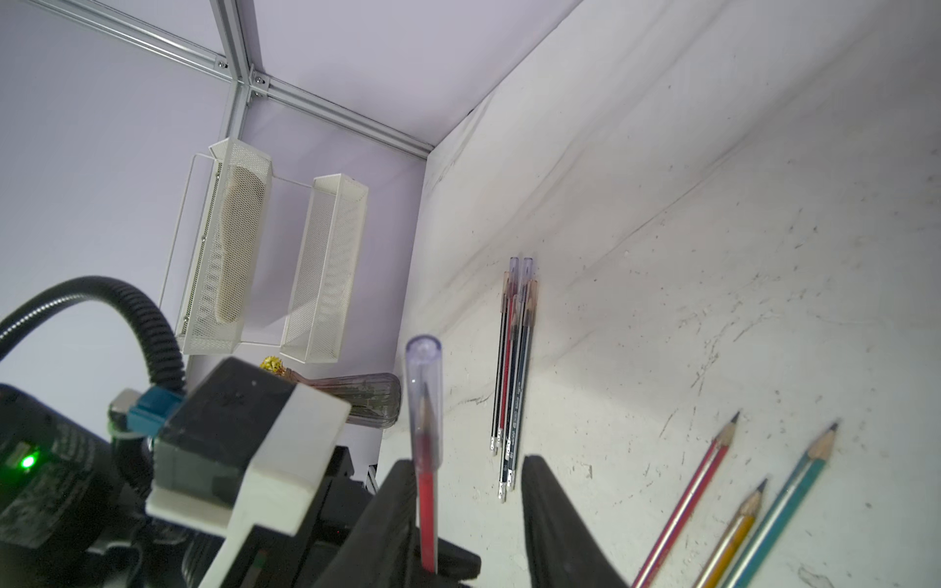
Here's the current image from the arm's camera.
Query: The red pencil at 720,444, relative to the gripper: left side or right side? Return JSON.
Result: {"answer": "right"}
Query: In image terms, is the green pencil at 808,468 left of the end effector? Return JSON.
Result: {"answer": false}
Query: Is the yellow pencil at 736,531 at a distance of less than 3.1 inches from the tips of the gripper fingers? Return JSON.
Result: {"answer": false}
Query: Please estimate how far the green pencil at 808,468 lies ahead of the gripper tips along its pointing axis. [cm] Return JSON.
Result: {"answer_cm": 4.0}
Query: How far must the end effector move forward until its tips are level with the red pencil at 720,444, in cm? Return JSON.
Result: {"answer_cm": 6.5}
